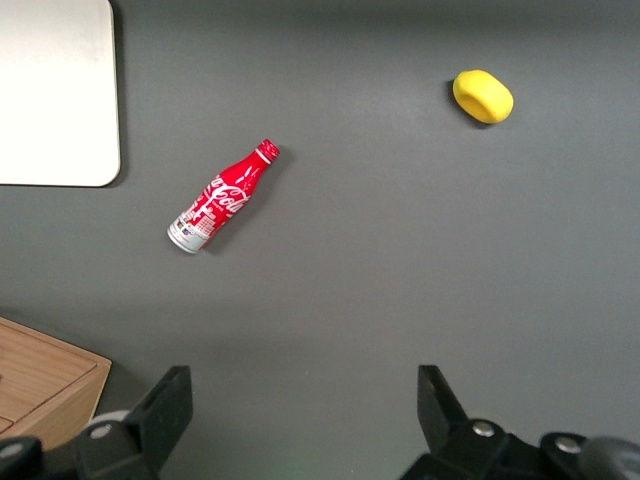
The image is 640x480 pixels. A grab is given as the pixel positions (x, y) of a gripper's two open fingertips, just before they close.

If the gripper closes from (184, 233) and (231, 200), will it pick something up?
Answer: No

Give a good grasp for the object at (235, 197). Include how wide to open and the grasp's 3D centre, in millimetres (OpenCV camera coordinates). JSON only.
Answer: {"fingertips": [[209, 176], [246, 213]], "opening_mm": 71, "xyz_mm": [-133, -63, 533]}

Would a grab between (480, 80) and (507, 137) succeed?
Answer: No

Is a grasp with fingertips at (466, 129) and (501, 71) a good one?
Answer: Yes

